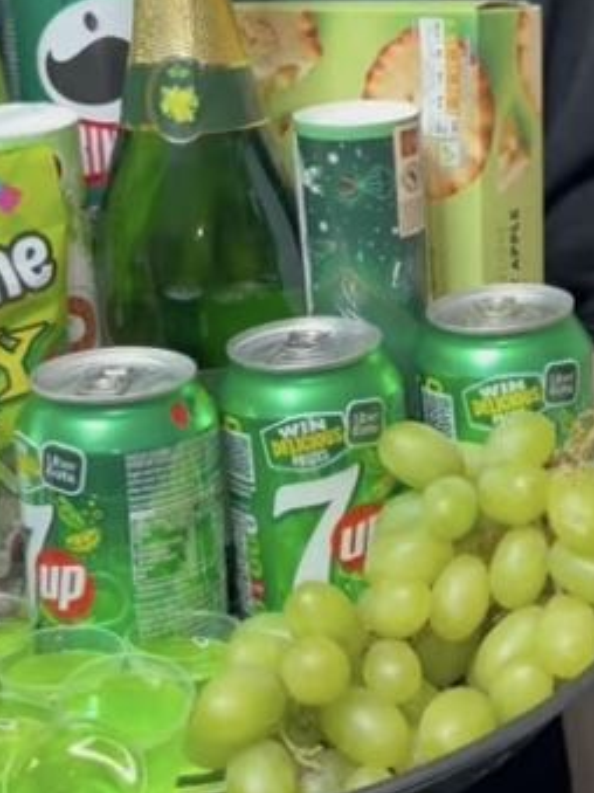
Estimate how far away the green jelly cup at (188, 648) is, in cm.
63.2
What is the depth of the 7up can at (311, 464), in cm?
63.4
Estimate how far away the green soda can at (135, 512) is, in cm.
62.0
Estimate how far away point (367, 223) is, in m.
0.688
